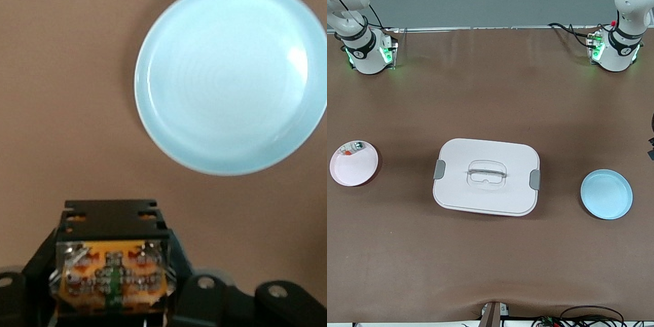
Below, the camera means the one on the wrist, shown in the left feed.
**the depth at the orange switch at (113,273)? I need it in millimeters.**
The orange switch at (113,273) sits about 121 millimeters away.

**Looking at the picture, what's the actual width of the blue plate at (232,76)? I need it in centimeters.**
Best guess: 18.8 centimeters.

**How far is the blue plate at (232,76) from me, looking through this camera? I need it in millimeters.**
Close to 388 millimeters.

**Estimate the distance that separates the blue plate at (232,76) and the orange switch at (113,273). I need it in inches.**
11.7 inches or so.

